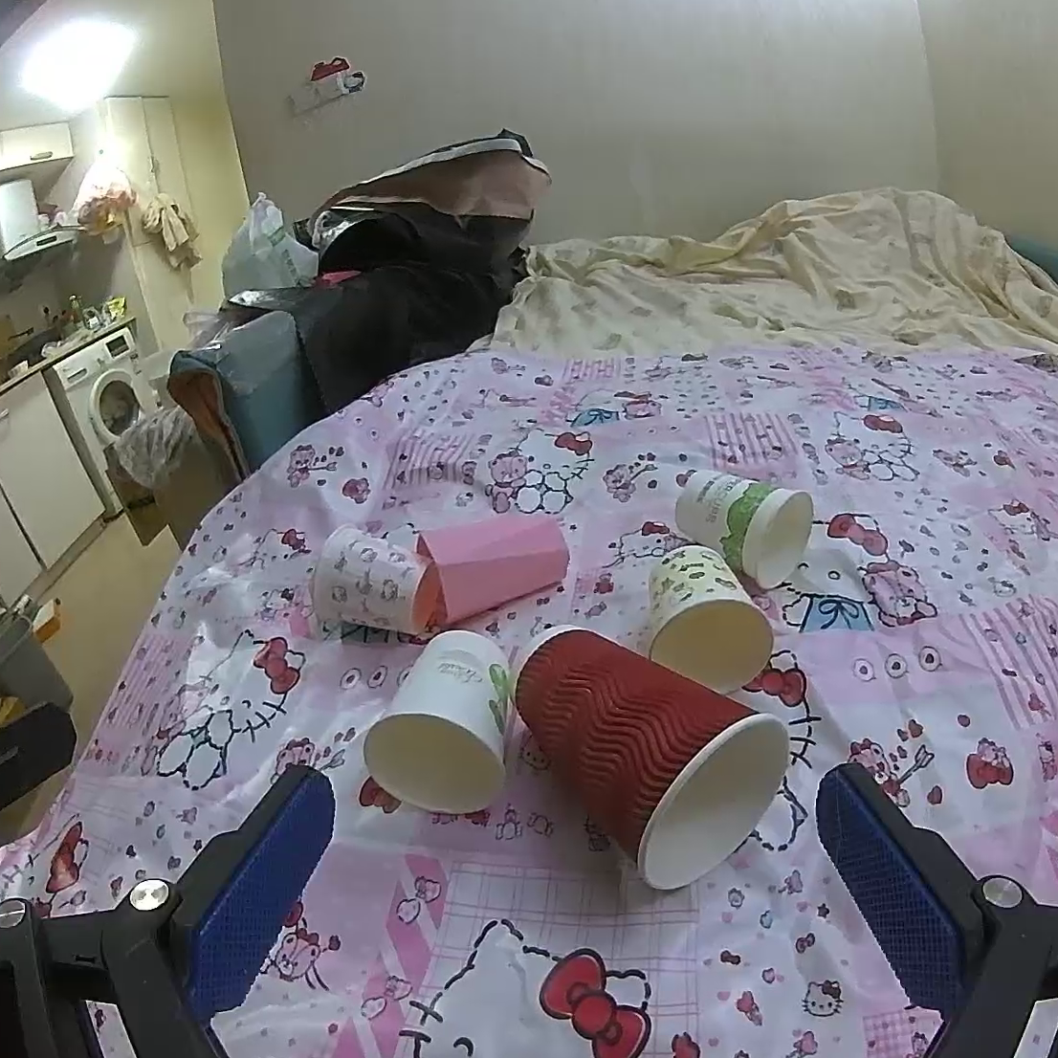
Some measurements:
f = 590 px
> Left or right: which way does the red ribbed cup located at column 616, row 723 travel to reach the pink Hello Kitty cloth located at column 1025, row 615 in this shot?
right
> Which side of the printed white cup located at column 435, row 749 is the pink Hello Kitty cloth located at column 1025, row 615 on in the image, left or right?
right
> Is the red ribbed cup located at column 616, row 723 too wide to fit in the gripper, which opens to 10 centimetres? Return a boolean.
false
